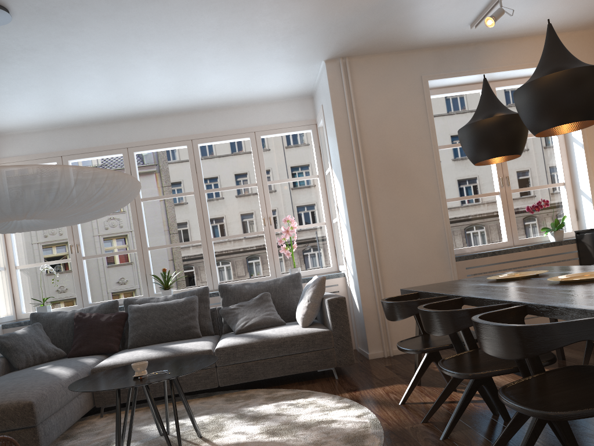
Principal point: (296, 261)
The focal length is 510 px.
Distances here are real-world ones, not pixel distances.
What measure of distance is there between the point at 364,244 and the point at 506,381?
1.84m

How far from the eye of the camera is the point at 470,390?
2.57m

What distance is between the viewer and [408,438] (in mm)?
2602

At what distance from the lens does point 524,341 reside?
5.11ft

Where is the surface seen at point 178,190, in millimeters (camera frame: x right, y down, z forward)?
(-13982, -8382, 60757)

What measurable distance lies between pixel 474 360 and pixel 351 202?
260cm

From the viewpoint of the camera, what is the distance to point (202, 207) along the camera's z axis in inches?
219

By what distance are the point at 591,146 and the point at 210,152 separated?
191 feet

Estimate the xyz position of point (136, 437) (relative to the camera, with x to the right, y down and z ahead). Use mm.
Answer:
(-1030, 1129, 3296)

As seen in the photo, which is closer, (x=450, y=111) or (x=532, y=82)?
(x=532, y=82)

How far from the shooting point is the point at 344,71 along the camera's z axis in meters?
4.77

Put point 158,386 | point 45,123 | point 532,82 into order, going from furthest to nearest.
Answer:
1. point 45,123
2. point 158,386
3. point 532,82

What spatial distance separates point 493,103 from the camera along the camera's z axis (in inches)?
122

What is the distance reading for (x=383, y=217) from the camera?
4767 mm

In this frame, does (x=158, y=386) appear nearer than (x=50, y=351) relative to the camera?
Yes

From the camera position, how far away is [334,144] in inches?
191

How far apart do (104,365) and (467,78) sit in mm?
4168

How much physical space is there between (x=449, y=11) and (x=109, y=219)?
60664 millimetres

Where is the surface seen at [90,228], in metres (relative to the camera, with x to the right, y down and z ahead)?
(-24.20, -3.88, 60.20)

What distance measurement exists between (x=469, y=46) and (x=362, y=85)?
3.62 feet

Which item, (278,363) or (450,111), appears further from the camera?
(450,111)

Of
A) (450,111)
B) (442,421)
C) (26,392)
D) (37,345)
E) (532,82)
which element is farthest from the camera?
(450,111)

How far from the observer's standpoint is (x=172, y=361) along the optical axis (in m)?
3.22
